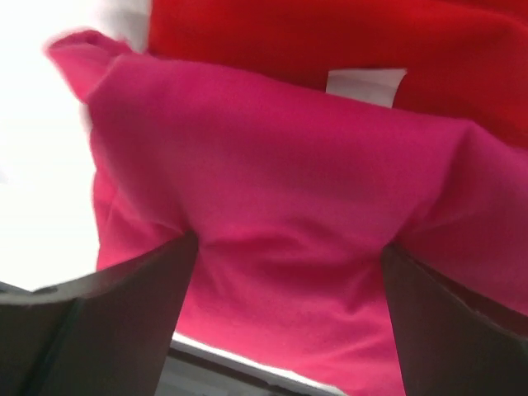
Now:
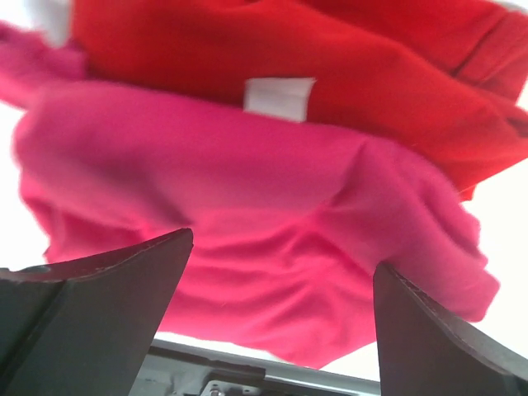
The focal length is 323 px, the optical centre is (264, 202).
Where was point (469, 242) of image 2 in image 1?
out of view
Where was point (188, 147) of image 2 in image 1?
[272, 130]
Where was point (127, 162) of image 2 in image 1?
[208, 140]
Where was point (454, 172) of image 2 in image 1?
out of view
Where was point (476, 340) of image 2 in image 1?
on the gripper
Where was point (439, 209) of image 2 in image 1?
out of view
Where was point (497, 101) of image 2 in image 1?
out of view
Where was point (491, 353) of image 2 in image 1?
on the gripper
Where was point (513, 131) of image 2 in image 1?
out of view
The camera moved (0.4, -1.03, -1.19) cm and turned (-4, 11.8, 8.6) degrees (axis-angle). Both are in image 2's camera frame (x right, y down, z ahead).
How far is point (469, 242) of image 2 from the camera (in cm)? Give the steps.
Same point in image 1: out of view, so can't triangulate
Depth by eye: about 14.7 cm
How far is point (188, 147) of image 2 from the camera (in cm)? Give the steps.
Same point in image 1: (272, 130)
Lens distortion: small
With the camera's turn undone = (272, 130) rotated by (4, -11.8, -8.6) degrees = (191, 109)
Shift in y = 109 - 147 = -38 px
Pixels from centre = 109 - 202 = -93 px
Depth = (focal length * move down - pixels from centre * move ahead) / shift = (323 * (-1.03) - (-93) * (-1.19)) / (-38) = (-332.69 - 110.67) / (-38) = -443.36 / (-38) = 11.7 cm
